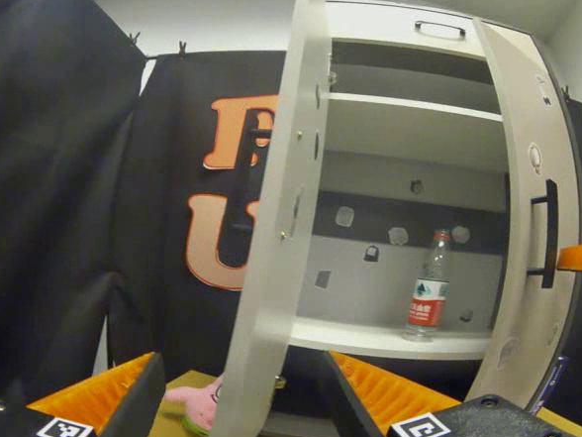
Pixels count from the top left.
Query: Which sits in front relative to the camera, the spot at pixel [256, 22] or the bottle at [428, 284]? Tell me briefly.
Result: The bottle at [428, 284].
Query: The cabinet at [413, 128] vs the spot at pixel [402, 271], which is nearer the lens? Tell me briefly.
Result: The cabinet at [413, 128] is closer to the camera.
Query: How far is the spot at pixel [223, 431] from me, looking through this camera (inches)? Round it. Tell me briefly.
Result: Its depth is about 8 in.
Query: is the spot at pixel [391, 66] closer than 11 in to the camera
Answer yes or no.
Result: no
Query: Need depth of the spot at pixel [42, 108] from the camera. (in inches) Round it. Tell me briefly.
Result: I'd estimate 22 in.
